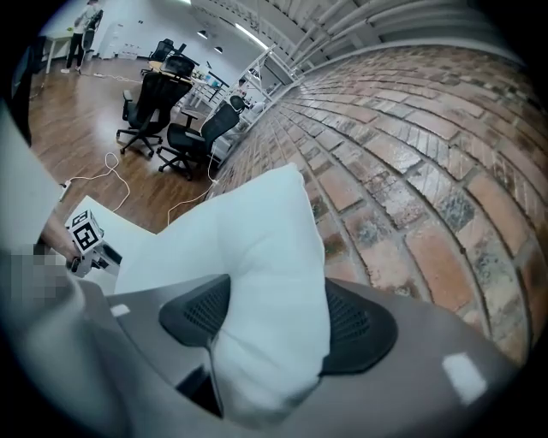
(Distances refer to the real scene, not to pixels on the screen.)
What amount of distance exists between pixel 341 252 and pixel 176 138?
1.813 m

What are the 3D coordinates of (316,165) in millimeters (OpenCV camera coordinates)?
(105, -125, 305)

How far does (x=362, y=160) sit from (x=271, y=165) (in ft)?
1.191

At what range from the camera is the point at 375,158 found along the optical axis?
0.628ft

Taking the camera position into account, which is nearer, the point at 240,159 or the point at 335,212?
the point at 335,212

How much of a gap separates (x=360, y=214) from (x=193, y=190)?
1.851 m

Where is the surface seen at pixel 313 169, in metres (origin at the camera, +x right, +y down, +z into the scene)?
(0.098, -0.113, 0.305)

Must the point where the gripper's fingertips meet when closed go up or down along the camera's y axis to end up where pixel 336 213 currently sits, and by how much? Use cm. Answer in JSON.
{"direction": "up", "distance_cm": 5.6}

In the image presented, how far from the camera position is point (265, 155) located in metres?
0.623

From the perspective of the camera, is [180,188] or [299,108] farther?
[180,188]

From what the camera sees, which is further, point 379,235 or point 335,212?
point 335,212

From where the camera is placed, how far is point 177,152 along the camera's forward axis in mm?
1424

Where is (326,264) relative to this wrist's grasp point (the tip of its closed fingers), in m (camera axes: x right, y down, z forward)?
(0.086, 0.023, 0.075)

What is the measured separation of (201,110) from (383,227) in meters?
4.512

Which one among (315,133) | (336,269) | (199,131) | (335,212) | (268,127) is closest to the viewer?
(336,269)

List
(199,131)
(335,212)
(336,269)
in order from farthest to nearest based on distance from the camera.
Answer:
(199,131) → (335,212) → (336,269)

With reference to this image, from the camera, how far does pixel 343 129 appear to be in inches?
11.38

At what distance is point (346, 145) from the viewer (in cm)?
25.9

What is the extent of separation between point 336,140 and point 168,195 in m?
1.692

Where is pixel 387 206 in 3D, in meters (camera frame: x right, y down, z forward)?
(0.162, -0.012, 0.150)

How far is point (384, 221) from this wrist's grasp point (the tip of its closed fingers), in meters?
0.169

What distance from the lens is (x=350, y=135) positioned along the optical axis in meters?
0.260

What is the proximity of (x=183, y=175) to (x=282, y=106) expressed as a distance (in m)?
1.497

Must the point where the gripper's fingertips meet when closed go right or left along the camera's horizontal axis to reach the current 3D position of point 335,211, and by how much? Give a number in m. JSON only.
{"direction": "right", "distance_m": 0.113}

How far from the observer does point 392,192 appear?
151mm

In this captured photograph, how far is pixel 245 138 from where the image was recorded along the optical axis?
5.381 feet

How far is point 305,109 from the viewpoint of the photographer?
0.573 meters
